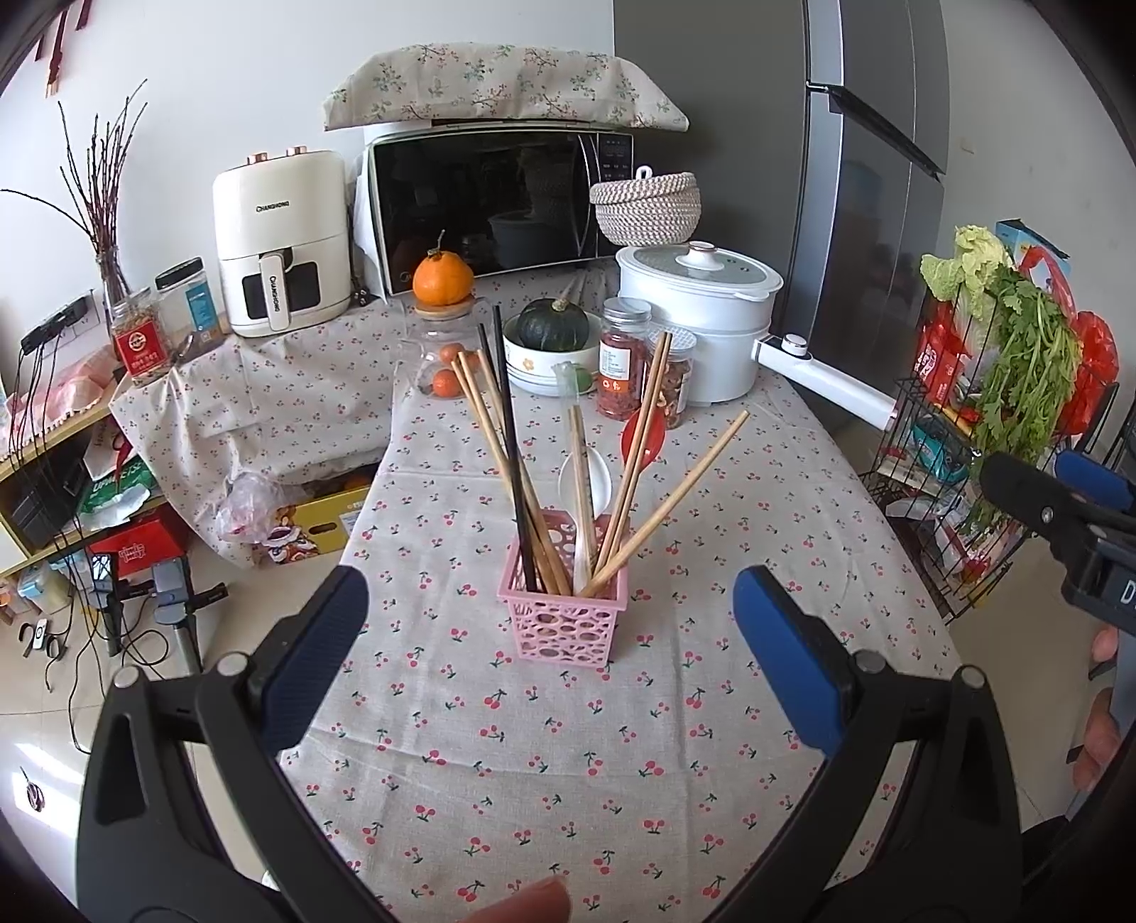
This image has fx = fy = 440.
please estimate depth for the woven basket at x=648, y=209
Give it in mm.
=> roughly 531 mm
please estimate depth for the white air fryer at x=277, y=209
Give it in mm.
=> roughly 484 mm
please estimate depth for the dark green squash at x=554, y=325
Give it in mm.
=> roughly 563 mm
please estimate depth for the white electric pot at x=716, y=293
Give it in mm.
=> roughly 459 mm
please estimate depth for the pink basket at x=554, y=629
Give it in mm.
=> roughly 275 mm
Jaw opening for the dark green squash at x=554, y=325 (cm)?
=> roughly 10 cm
